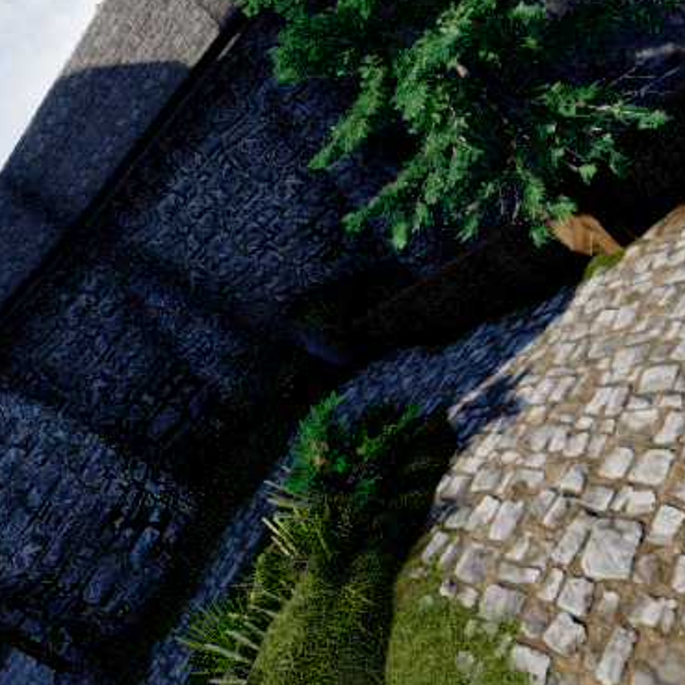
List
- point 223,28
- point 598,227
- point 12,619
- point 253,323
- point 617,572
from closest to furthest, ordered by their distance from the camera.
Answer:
1. point 617,572
2. point 598,227
3. point 223,28
4. point 12,619
5. point 253,323

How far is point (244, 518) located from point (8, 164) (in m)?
12.1

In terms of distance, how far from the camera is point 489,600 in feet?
17.5

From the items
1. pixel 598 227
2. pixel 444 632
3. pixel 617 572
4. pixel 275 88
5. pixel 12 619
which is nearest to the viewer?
pixel 617 572

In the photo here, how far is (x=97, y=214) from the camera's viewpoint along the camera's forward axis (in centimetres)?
1713

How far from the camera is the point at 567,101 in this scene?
748cm

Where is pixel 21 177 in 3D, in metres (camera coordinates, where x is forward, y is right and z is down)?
(16.58, -9.56, -4.93)

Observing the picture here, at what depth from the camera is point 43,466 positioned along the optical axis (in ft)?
51.3

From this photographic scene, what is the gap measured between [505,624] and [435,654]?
0.68 meters

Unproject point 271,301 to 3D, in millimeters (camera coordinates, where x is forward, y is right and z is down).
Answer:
(18822, -2291, -1397)

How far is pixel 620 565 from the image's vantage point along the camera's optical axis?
4.75 meters

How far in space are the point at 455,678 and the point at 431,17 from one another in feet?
23.8

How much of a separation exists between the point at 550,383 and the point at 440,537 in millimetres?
2204

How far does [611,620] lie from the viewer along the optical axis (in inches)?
178

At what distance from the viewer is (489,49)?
8.38m

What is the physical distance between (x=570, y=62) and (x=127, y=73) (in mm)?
10340

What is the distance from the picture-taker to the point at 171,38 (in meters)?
13.1

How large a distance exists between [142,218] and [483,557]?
1501cm

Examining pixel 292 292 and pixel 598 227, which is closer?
pixel 598 227

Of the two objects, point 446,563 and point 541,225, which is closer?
point 446,563

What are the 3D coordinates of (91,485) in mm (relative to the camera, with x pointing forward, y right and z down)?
(16207, -6734, 3698)

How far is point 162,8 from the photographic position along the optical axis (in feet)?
41.6

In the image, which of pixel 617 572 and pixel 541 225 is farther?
pixel 541 225
